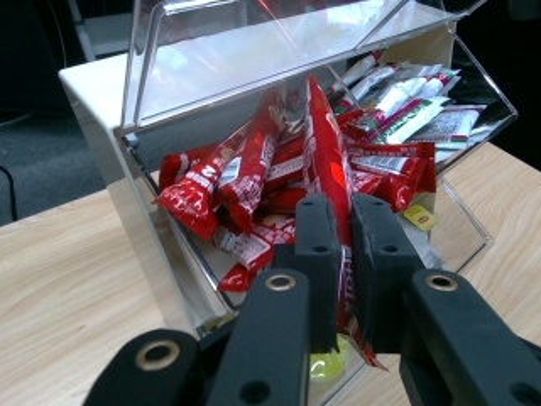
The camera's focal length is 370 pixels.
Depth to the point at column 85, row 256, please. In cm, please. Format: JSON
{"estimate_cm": 41.4}
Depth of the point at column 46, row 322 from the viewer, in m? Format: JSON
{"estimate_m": 0.361}
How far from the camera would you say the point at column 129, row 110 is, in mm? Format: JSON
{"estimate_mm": 143}
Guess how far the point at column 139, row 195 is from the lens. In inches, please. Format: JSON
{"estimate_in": 6.7}
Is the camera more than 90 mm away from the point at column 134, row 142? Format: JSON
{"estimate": true}
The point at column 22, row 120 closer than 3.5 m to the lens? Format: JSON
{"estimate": true}
